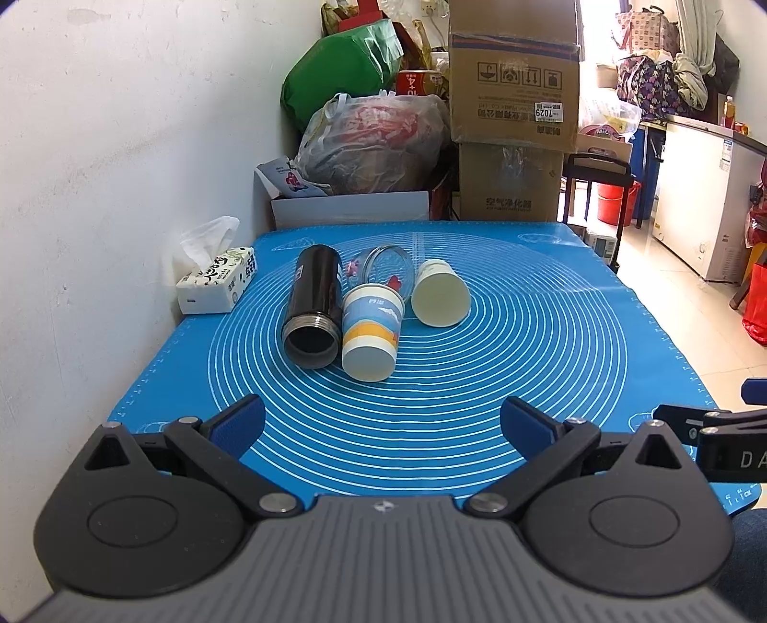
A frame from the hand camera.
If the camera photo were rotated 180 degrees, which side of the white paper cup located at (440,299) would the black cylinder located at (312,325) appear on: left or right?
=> right
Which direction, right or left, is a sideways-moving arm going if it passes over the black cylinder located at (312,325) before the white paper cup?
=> right
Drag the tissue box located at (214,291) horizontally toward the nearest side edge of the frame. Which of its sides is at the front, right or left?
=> left
